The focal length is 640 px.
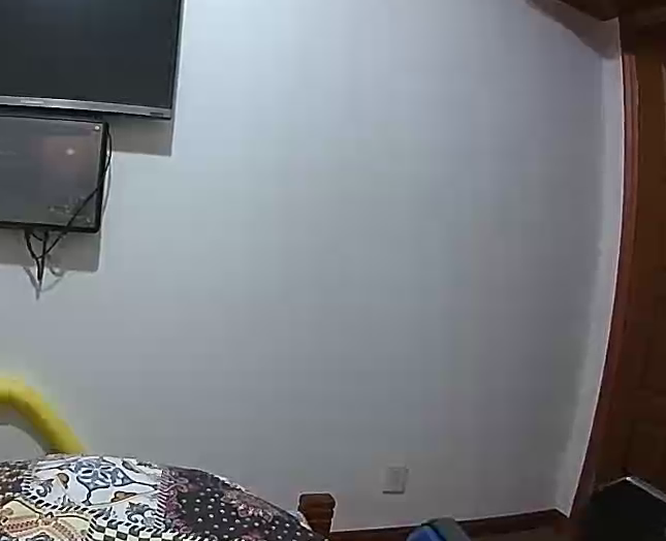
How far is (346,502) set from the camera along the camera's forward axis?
1968 mm

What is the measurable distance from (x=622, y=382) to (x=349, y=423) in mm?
1090

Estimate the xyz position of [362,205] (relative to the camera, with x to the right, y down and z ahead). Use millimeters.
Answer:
(93, -190, 1894)

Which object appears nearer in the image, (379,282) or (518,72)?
(379,282)

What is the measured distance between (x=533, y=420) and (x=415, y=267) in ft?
2.658

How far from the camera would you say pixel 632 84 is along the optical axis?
7.306 feet

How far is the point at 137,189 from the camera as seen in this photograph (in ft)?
5.271

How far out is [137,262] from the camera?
161.9cm

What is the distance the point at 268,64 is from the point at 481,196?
2.678 ft

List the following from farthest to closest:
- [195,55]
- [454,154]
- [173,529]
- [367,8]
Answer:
[454,154] > [367,8] > [195,55] > [173,529]

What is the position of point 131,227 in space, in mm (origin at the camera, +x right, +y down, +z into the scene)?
(-521, -117, 1605)

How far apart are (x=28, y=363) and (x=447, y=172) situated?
4.551 feet

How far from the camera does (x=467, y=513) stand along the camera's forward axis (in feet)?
7.262

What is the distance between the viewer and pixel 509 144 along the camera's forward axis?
6.989 ft

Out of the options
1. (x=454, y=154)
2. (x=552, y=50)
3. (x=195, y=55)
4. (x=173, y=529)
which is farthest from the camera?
(x=552, y=50)

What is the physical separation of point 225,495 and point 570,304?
5.871 feet

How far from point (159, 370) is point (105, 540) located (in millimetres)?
995

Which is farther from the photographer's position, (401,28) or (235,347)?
(401,28)

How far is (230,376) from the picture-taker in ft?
5.756

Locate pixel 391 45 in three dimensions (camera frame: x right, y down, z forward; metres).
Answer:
(0.215, -0.695, 1.913)

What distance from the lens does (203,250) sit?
5.561 feet

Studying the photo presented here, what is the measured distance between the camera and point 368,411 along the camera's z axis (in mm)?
1963

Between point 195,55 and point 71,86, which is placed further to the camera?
point 195,55
